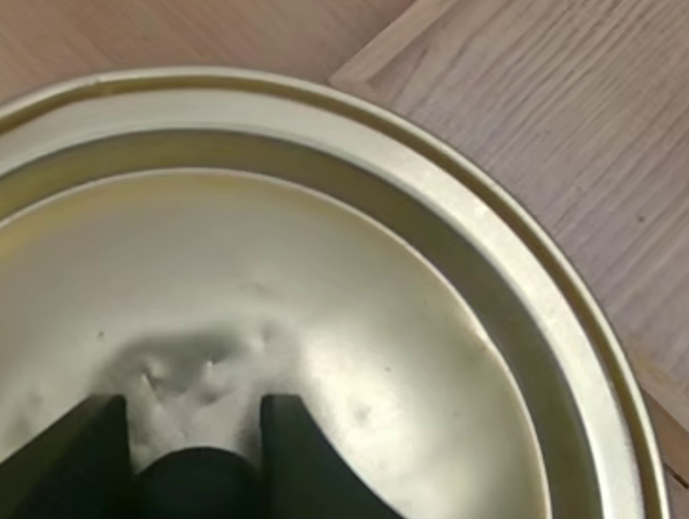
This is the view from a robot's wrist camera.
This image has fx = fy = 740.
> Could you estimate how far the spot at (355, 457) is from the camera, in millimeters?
138
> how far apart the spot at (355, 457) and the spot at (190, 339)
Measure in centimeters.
3.8
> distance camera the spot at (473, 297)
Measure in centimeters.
15.1
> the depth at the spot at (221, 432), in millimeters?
136
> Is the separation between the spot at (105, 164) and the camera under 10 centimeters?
nope
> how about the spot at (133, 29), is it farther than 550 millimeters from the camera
nope
